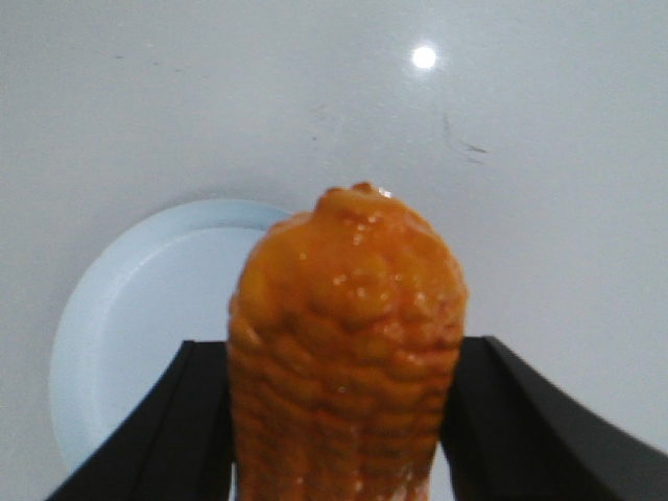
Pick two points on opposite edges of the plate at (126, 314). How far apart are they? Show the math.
Real size: about 15.2 cm
Opposite edges: (49, 395), (266, 204)
Size in the image = sqrt((266 - 49)^2 + (395 - 204)^2) = 289 px
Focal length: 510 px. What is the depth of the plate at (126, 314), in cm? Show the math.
Distance from the camera = focal length * real size / size in the image = 510 * 15.2 / 289 = 26.8 cm
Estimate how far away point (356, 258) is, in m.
0.088
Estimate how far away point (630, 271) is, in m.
0.269
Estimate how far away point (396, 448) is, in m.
0.094
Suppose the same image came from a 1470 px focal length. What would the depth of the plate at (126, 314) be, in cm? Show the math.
Distance from the camera = focal length * real size / size in the image = 1470 * 15.2 / 289 = 77.3 cm
